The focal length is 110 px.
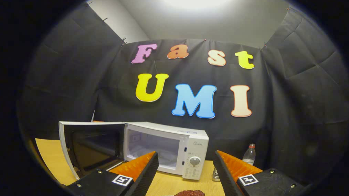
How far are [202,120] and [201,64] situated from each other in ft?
1.89

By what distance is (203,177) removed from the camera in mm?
363

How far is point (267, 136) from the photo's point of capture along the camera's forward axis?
539 mm

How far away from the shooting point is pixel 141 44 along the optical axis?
4.023 ft

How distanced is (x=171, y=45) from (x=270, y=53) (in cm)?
106.8

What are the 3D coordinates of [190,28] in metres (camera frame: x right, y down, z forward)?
(0.272, -1.659, 1.882)

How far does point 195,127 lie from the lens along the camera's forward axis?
2.535 ft

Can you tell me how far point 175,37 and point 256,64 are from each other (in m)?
2.00

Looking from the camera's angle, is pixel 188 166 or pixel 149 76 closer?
pixel 188 166

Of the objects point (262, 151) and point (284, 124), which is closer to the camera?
point (284, 124)

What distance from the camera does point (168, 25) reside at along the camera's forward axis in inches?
74.76

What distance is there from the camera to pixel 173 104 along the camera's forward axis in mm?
883

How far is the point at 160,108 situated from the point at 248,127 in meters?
0.70

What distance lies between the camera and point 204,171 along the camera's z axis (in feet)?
1.39

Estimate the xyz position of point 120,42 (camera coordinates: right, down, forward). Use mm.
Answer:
(-744, -857, 1222)

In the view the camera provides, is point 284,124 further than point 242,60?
No

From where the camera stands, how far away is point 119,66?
112.8cm
